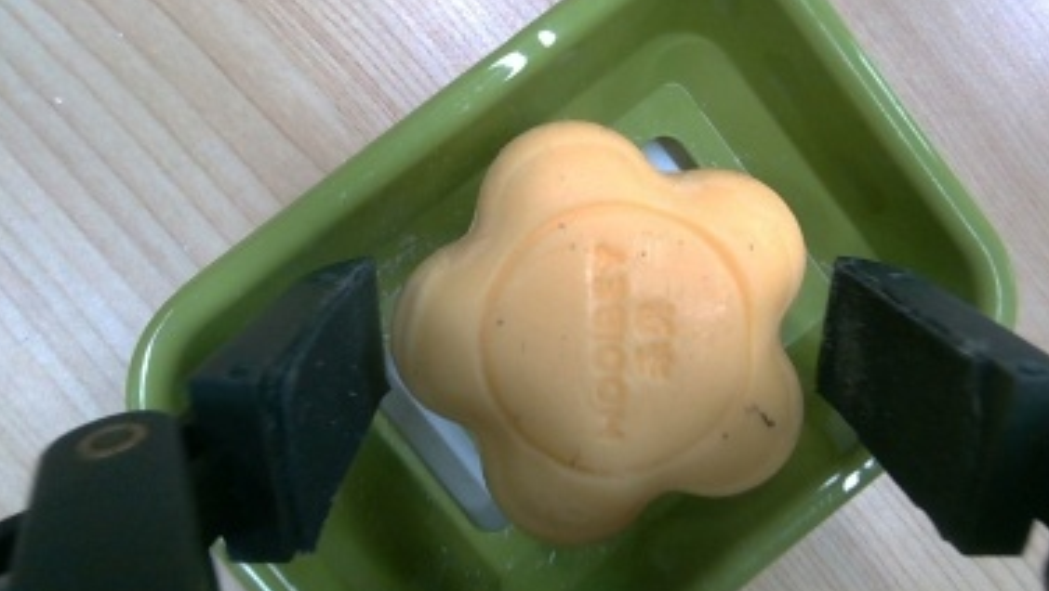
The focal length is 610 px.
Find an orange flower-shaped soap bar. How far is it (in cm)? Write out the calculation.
Position in the image: (587, 321)
Opposite edges: (541, 537), (662, 175)
Size in the image = sqrt((662 - 541)^2 + (537 - 175)^2) = 382 px
True size ≈ 5.5 cm
Distance = focal length * true size / size in the image = 610 * 5.5 / 382 = 8.8 cm
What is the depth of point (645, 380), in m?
0.083
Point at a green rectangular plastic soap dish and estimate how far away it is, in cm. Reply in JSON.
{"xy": [698, 51], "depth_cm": 11.6}
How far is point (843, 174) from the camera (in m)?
0.113
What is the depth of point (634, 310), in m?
0.083
